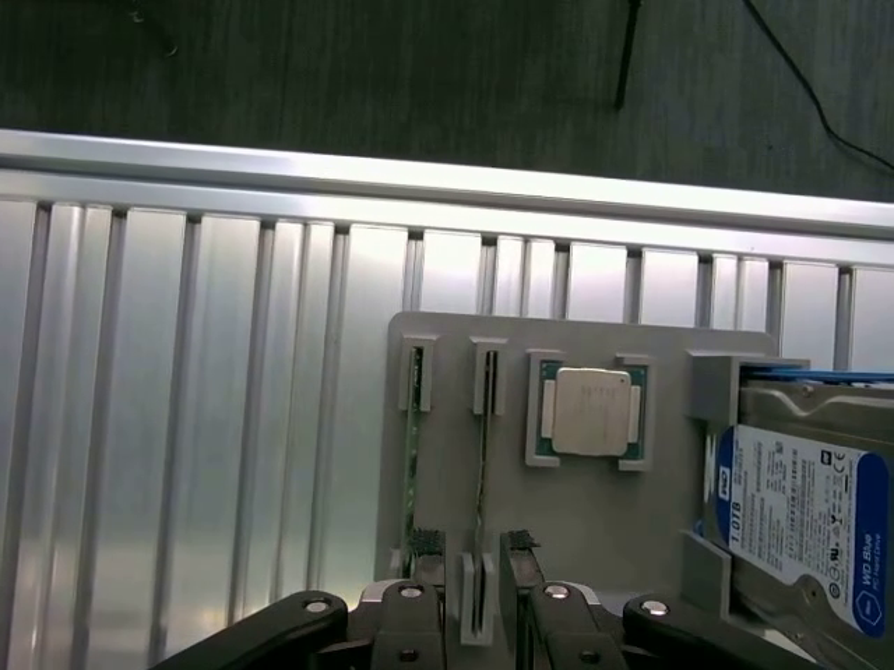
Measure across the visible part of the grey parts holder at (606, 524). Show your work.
Real size ≈ 16.8 cm
Edge pixels: (380, 486), (700, 504)
Size in pixels = sqrt((700 - 380)^2 + (504 - 486)^2) = 321 px
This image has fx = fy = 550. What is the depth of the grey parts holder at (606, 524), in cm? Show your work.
Depth = focal length * real size / size in pixels = 550 * 16.8 / 321 = 28.8 cm
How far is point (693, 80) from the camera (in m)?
1.19
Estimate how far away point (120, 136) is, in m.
1.11
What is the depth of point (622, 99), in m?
1.16
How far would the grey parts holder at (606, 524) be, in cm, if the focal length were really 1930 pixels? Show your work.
Depth = focal length * real size / size in pixels = 1930 * 16.8 / 321 = 101.0 cm
